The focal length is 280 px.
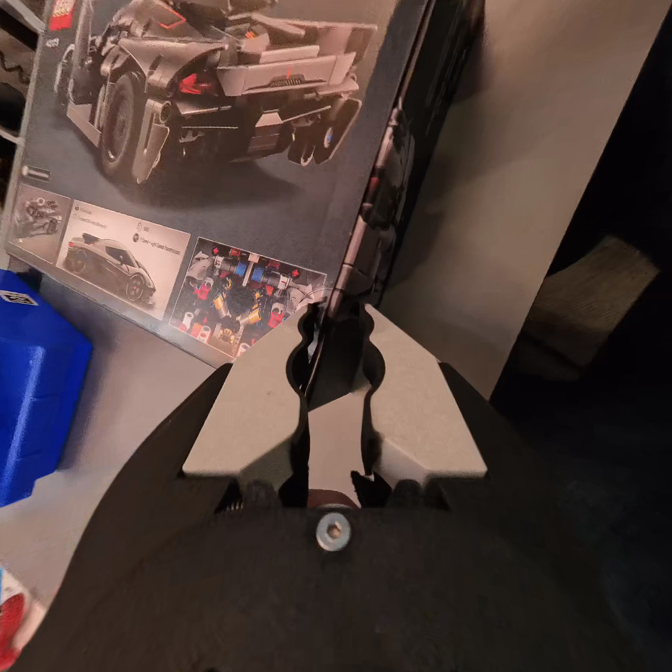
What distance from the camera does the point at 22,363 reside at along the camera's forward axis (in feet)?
1.367

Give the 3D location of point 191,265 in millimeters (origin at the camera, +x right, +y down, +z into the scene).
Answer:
(-92, -44, 179)

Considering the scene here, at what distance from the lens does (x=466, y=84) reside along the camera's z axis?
17.7 centimetres

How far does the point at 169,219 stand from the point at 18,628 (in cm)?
66.0

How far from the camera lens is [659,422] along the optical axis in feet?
0.602

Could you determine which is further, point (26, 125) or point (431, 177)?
point (26, 125)

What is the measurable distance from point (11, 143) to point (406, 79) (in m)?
2.652

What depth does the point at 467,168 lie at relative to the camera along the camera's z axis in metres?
0.176

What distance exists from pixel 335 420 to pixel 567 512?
0.525 ft

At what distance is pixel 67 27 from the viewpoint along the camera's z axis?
0.823ft

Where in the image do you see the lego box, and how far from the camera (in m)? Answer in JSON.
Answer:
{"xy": [218, 146], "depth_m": 0.174}

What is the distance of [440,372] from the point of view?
9.0 centimetres

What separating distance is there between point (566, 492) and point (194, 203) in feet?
1.005

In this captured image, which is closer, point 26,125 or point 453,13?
point 453,13

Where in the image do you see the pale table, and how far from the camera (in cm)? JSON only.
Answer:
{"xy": [508, 163], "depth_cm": 16.7}

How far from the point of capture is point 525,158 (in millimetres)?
163

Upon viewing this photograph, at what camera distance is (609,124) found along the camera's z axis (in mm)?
147

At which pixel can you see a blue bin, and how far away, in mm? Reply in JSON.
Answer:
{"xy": [32, 383], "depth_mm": 295}

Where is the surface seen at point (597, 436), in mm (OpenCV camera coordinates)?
(180, 69, 194)

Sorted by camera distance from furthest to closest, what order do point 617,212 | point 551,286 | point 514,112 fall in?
point 551,286 > point 617,212 > point 514,112
